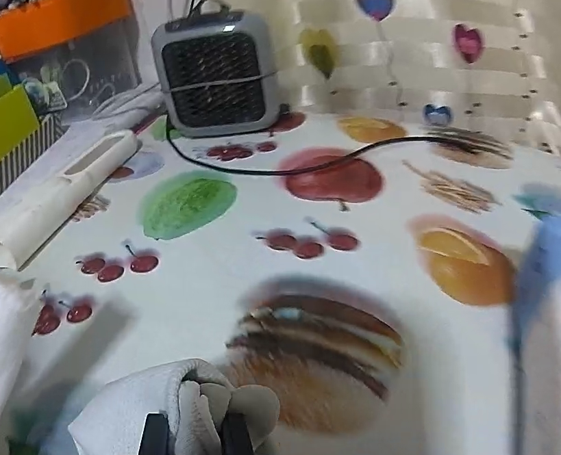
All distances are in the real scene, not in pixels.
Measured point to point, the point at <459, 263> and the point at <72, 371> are 25.0 centimetres apart.
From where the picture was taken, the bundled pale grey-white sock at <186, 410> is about 10.7 centimetres away.
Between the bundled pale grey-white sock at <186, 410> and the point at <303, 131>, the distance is 36.9 centimetres.
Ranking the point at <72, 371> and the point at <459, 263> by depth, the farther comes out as the point at <459, 263>.
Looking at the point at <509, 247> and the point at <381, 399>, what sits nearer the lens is the point at <381, 399>.
